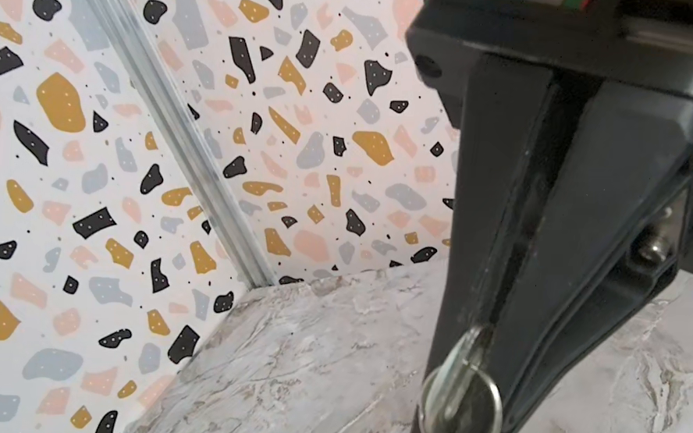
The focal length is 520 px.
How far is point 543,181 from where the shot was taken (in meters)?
0.106

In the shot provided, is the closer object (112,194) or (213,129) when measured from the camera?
(112,194)

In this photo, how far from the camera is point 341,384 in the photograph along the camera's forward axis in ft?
1.886

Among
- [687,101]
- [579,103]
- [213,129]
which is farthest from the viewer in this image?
[213,129]

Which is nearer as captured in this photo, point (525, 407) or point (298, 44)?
point (525, 407)

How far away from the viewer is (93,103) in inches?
30.16

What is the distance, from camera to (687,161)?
0.286 feet

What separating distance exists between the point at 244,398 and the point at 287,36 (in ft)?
1.426

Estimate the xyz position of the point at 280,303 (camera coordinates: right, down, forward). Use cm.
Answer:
(-8.9, 12.3, 79.6)

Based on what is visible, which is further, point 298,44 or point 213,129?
point 213,129

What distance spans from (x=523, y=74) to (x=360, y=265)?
0.766 metres

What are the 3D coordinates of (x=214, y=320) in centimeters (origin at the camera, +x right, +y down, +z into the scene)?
(-19.5, 15.4, 86.1)

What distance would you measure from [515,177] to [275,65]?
700mm

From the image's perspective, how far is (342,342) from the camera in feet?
2.107

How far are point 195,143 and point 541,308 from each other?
0.812 metres

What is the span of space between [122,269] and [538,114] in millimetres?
729

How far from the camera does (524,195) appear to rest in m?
0.102

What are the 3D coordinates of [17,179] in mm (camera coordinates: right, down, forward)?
(-351, -34, 668)

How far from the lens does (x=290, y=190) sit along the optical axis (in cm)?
84.9

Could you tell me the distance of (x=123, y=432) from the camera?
700mm

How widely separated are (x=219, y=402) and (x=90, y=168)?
1.062 ft

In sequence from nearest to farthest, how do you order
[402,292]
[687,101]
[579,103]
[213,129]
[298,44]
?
[687,101] < [579,103] < [402,292] < [298,44] < [213,129]

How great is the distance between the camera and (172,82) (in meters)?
0.840
